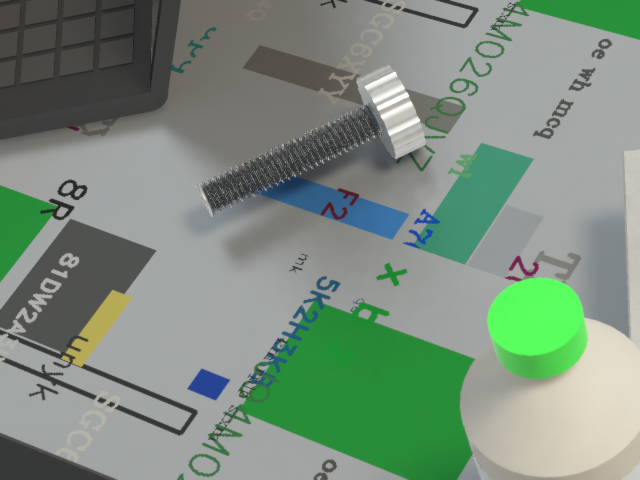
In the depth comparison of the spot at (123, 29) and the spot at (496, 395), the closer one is the spot at (496, 395).
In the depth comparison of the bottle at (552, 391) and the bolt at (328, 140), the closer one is the bottle.
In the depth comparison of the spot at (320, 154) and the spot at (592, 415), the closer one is the spot at (592, 415).
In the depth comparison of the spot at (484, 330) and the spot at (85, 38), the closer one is the spot at (484, 330).
